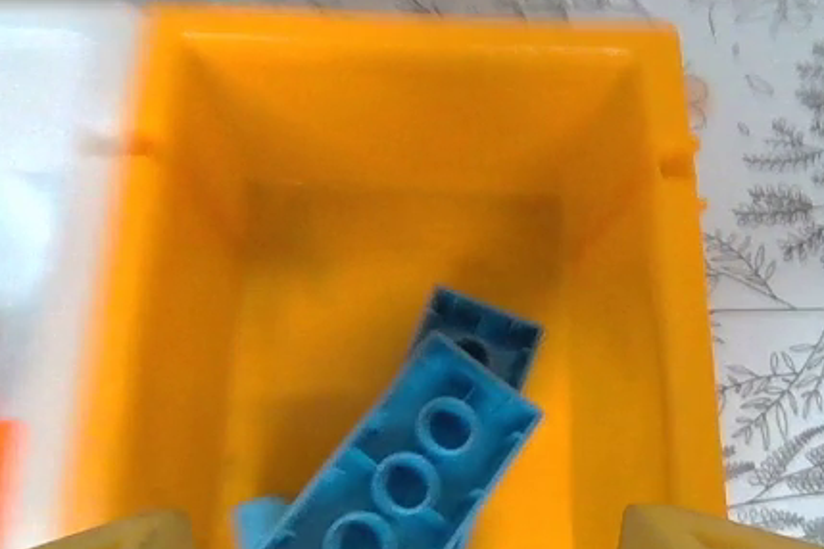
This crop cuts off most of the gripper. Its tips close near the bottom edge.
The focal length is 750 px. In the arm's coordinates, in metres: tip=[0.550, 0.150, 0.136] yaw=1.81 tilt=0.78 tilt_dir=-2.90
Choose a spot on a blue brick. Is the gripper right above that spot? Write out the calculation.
Blue brick: at (381, 517)
Where the gripper would land: (406, 537)
Gap right in the image ~ -0.005 m
Gap up in the image ~ 0.004 m
Image right, in the arm's axes = (cos(yaw), sin(yaw)) = (cos(1.81), sin(1.81)) = (-0.237, 0.972)
Image up, in the arm's axes = (-sin(yaw), cos(yaw)) = (-0.972, -0.237)
Move = gap right * image right + gap up * image up = -0.005 * (-0.237, 0.972) + 0.004 * (-0.972, -0.237) = (-0.003, -0.006) m
New position = tip + move = (0.550, 0.150) + (-0.003, -0.006) = (0.547, 0.144) m
Length of the move = sqrt((-0.003)**2 + (-0.006)**2) = 0.007 m
Lined up (within 0.02 m)? 0.007 < 0.02, so yes
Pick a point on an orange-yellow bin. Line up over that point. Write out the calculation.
Orange-yellow bin: at (329, 164)
Where the gripper would land: (406, 537)
Gap right in the image ~ -0.020 m
Gap up in the image ~ 0.102 m
Image right, in the arm's axes = (cos(yaw), sin(yaw)) = (cos(1.81), sin(1.81)) = (-0.237, 0.972)
Image up, in the arm's axes = (-sin(yaw), cos(yaw)) = (-0.972, -0.237)
Move = gap right * image right + gap up * image up = -0.020 * (-0.237, 0.972) + 0.102 * (-0.972, -0.237) = (-0.094, -0.044) m
New position = tip + move = (0.550, 0.150) + (-0.094, -0.044) = (0.456, 0.106) m
Length of the move = sqrt((-0.094)**2 + (-0.044)**2) = 0.104 m
Lined up already (within 0.02 m)? 0.104 >= 0.02, so no
